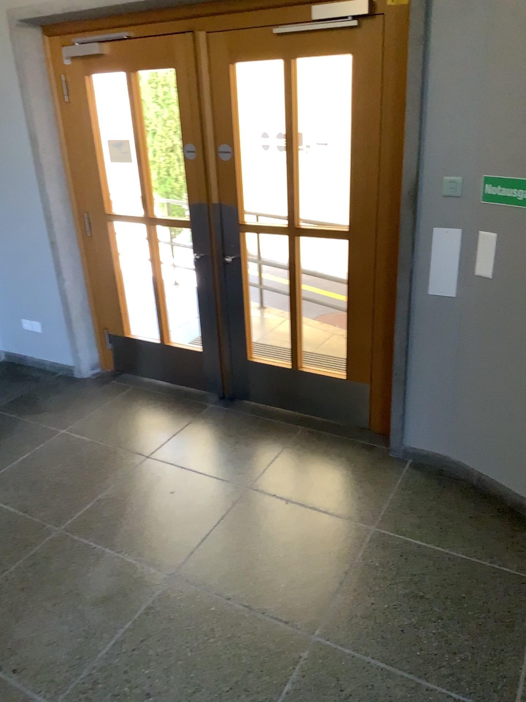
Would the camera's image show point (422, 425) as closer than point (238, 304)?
Yes

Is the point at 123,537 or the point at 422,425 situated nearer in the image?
the point at 123,537

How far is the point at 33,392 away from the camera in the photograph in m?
4.29

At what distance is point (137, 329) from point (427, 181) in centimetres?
242

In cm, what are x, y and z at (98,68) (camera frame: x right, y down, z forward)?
(-100, -169, 359)

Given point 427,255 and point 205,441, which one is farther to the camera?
point 205,441

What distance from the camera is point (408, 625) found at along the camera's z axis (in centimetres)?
227

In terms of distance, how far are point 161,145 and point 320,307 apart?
139 cm

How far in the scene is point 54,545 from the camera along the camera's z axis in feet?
9.12

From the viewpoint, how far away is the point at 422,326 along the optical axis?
3000mm

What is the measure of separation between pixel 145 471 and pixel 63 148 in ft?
7.20

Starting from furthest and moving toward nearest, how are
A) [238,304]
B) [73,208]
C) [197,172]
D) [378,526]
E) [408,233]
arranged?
1. [73,208]
2. [238,304]
3. [197,172]
4. [408,233]
5. [378,526]

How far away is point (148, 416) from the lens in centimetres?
387

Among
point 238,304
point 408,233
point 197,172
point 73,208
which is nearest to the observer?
point 408,233

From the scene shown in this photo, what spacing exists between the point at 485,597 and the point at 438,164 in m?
1.87

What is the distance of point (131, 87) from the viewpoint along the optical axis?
3.53 metres

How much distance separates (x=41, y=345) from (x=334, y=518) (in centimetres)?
287

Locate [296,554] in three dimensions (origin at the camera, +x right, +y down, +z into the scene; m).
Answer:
(0.15, 0.96, 2.65)

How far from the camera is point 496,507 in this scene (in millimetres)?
2859

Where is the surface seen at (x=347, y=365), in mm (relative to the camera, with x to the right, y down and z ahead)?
(518, 129, 3514)

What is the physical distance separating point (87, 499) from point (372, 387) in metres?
1.71

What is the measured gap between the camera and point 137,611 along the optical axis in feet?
7.87

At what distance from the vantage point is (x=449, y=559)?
257cm
